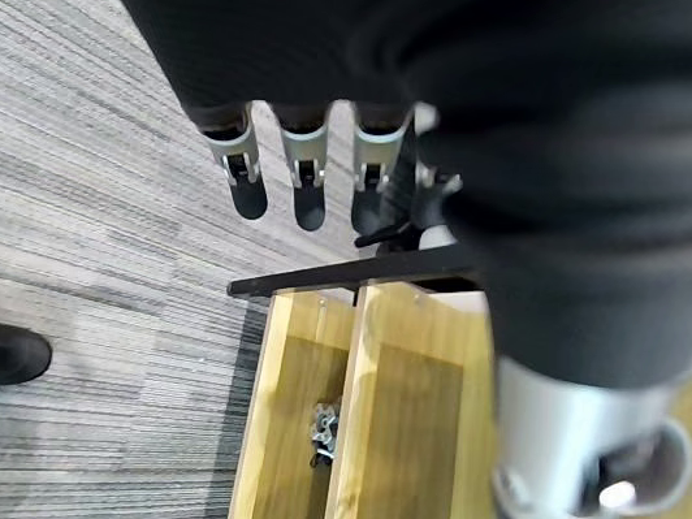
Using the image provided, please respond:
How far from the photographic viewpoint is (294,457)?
56.6 centimetres

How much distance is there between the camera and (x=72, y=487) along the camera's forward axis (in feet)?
1.611

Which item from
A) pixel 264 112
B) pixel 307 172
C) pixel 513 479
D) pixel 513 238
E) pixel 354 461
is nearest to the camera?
pixel 513 238

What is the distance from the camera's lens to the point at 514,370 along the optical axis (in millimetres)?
66

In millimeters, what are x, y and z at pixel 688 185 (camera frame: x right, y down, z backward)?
(40, -9, -46)

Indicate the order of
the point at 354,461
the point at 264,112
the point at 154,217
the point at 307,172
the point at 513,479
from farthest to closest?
the point at 264,112, the point at 154,217, the point at 354,461, the point at 307,172, the point at 513,479

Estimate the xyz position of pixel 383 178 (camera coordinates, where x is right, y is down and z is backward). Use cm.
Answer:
(1.4, -2.9, -15.1)

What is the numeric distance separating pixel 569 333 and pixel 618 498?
40mm

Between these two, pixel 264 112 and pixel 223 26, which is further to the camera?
pixel 264 112

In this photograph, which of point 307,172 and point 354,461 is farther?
point 354,461

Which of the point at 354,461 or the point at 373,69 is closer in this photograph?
the point at 373,69

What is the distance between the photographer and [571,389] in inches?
2.38

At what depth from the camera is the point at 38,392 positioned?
486 millimetres

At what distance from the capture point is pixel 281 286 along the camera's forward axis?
54.2cm

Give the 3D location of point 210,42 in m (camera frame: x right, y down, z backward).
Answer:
(-0.023, -0.036, -0.073)

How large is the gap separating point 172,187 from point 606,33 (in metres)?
0.637

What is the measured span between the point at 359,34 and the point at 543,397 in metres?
0.064

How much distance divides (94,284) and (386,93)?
563mm

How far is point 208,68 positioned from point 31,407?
565 millimetres

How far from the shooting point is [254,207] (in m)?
0.175

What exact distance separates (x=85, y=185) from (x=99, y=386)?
0.844 feet

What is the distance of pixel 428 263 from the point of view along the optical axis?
37.0 cm

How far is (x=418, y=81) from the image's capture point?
0.062 metres
